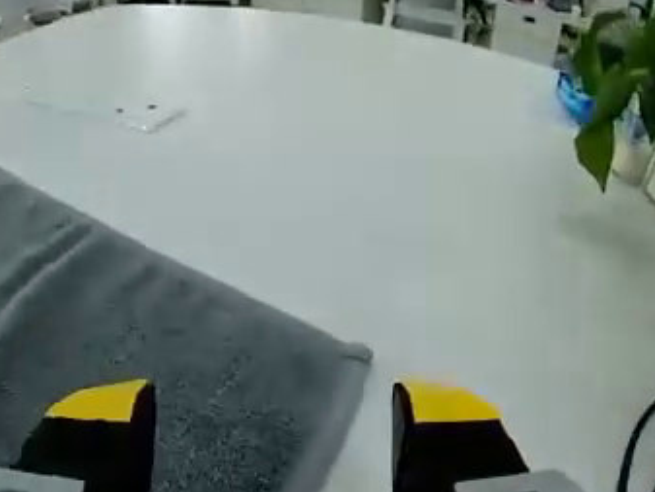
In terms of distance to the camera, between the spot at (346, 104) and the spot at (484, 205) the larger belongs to the spot at (346, 104).
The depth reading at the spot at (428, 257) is 9.3 in.
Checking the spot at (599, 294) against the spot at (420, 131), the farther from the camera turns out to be the spot at (420, 131).
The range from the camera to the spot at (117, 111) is 13.6 in.
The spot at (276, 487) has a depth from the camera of 5.1 in.
